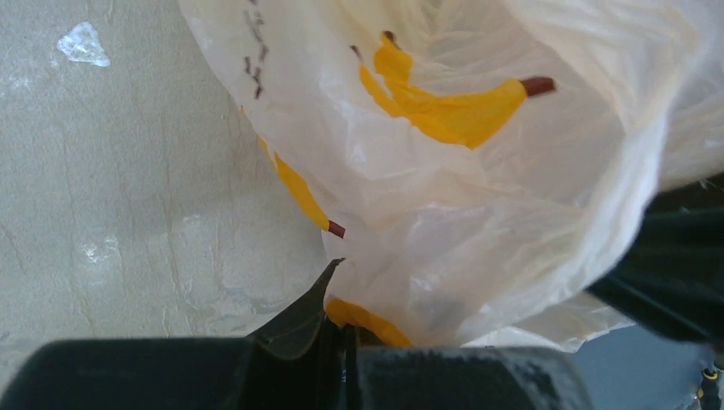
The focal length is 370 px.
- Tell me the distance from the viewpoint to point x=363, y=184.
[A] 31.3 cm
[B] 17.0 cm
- B
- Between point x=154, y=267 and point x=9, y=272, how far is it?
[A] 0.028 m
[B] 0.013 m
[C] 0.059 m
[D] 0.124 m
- C
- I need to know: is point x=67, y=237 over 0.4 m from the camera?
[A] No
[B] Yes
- A
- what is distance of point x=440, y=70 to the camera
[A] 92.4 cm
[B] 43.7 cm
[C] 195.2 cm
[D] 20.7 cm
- D
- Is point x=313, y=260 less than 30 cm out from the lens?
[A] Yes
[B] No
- A
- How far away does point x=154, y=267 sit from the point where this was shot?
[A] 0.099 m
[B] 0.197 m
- B
